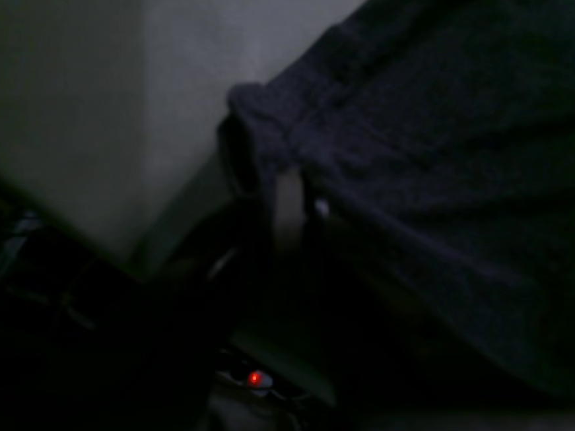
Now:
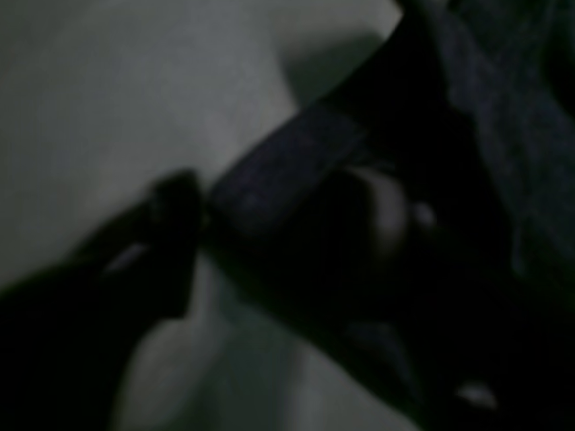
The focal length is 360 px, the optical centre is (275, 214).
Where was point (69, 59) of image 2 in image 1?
out of view
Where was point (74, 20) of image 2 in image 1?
out of view
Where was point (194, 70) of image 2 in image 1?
out of view
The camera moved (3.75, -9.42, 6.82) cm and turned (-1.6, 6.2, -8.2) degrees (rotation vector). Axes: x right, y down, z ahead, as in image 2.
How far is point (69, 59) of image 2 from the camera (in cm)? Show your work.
Match in image 1: out of view, so can't triangulate
Estimated depth ≈ 11.3 cm
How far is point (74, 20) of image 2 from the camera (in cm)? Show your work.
Match in image 1: out of view, so can't triangulate
Estimated depth ≈ 11.4 cm
